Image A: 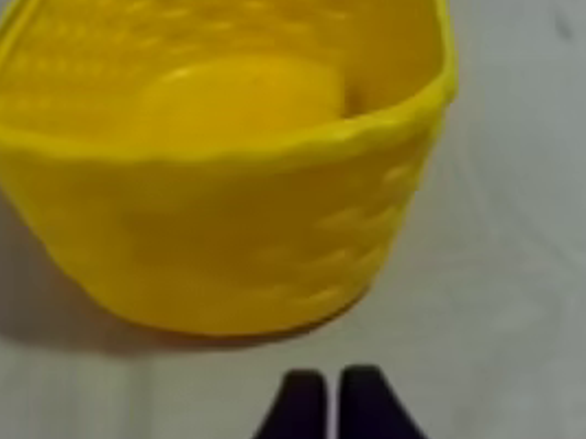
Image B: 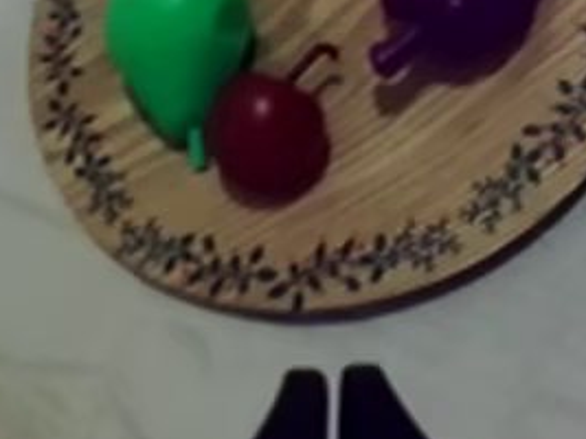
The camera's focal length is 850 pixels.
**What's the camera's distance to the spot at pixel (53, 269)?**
It's 40.9 centimeters away.

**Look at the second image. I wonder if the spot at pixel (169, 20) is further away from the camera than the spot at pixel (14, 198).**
no

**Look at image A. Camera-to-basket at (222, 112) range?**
It's 47.1 centimeters away.

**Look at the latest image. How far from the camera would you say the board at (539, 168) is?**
Roughly 33.0 centimeters.

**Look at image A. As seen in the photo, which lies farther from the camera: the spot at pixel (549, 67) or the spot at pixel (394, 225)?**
That would be the spot at pixel (549, 67).

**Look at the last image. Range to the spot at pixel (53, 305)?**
It's about 40.3 centimeters away.

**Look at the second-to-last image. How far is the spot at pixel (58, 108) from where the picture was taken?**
40.3 centimeters.

